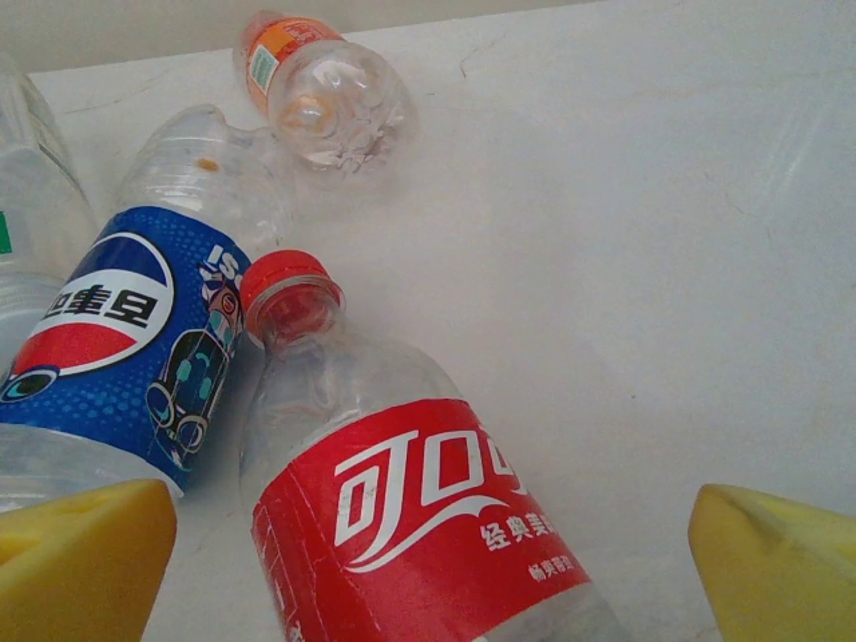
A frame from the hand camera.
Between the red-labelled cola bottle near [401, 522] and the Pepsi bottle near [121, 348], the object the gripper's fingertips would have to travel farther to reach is the Pepsi bottle.
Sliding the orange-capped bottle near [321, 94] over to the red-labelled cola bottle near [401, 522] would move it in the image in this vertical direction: down.
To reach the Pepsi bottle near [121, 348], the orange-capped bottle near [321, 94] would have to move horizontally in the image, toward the left.
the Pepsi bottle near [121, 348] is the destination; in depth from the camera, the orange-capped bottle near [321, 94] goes closer
